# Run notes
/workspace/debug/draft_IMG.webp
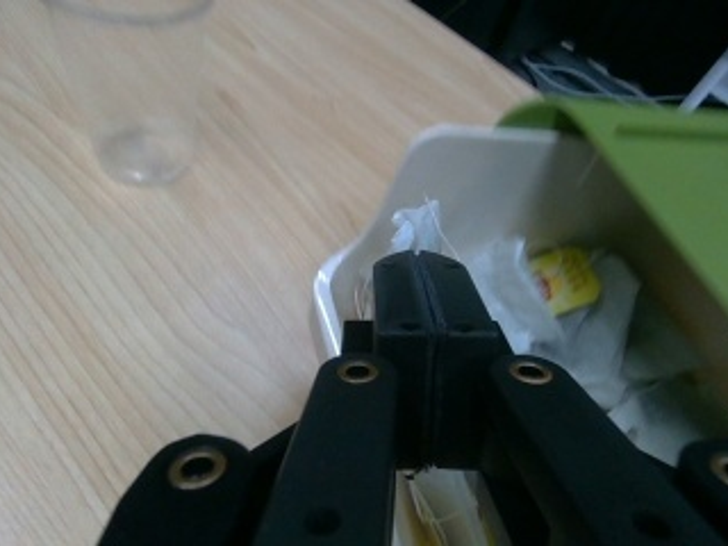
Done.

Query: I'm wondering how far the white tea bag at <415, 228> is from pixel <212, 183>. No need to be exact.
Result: That's roughly 16 cm.
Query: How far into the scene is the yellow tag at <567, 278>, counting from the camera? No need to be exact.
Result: It's about 19 cm away.
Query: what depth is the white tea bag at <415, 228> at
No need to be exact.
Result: I'd estimate 15 cm.
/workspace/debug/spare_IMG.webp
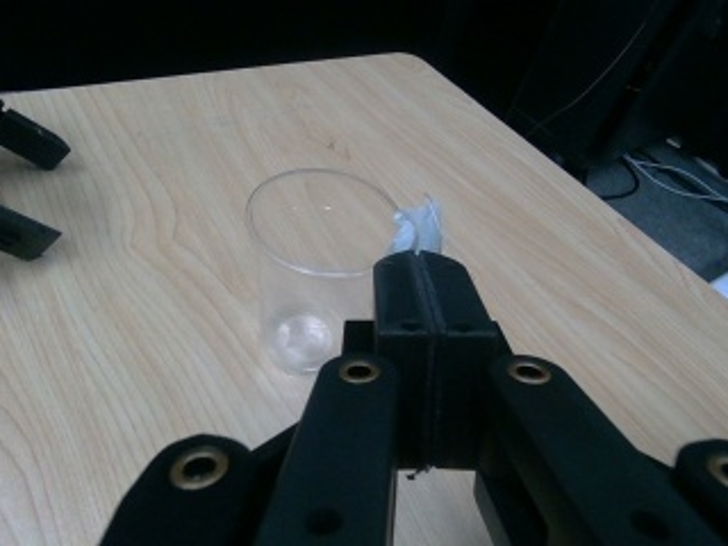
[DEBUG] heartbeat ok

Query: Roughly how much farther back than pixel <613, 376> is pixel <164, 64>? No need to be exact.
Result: Something like 91 cm.
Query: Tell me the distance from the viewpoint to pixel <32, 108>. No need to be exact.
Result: It's about 38 cm away.
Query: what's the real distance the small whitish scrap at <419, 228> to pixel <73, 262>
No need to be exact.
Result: Approximately 24 cm.
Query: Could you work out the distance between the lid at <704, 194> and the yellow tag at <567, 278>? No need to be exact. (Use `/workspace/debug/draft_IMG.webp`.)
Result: Around 6 cm.
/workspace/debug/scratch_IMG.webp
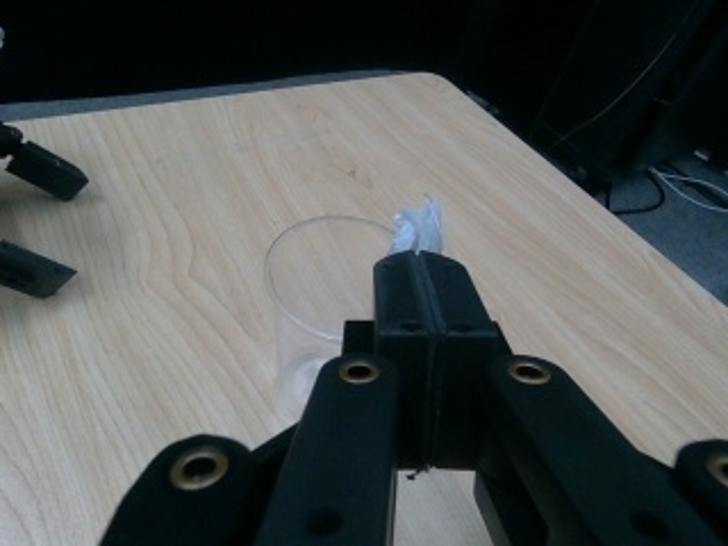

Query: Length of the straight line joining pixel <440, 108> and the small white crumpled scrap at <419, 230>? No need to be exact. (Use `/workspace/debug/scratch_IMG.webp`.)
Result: roughly 42 cm
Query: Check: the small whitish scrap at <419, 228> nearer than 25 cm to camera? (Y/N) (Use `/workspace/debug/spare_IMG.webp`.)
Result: Y
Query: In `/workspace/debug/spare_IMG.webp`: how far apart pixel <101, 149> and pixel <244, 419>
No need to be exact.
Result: Close to 24 cm.
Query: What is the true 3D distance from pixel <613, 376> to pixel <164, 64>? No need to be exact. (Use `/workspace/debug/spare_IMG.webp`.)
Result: Approximately 126 cm.
